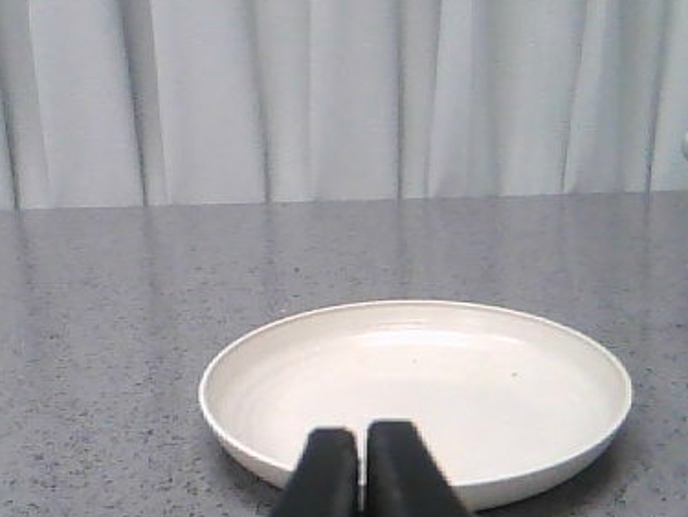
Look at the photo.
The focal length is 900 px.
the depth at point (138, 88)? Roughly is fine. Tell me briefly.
In camera coordinates, point (138, 88) has a depth of 865 mm.
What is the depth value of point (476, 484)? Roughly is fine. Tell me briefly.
In camera coordinates, point (476, 484) has a depth of 330 mm.
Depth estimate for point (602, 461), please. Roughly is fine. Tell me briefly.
In camera coordinates, point (602, 461) has a depth of 395 mm.
